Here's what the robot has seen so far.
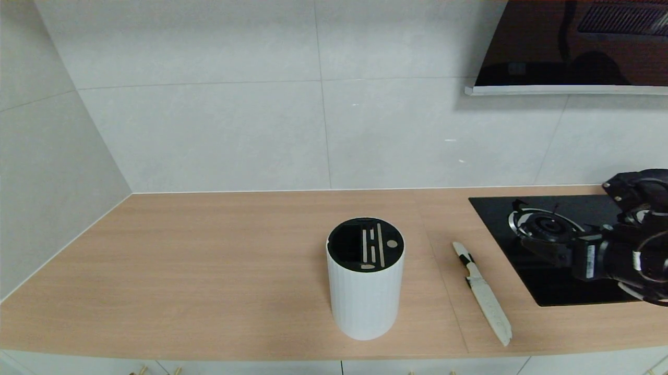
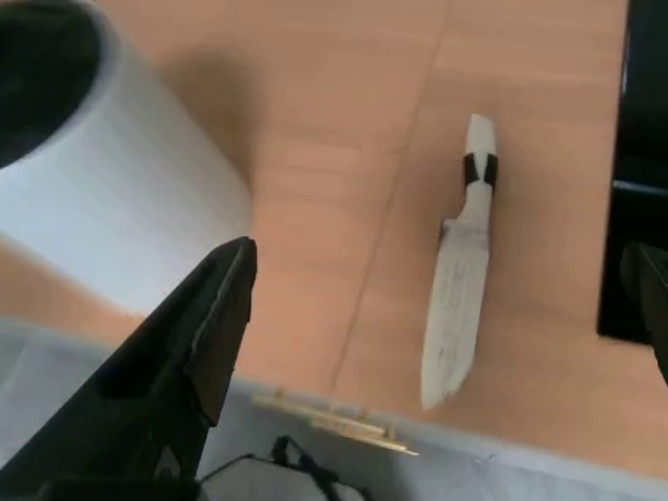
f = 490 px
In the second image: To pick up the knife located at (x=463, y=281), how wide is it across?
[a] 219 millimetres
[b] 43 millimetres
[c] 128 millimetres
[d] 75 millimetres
b
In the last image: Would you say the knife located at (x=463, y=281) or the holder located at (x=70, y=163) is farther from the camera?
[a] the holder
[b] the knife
b
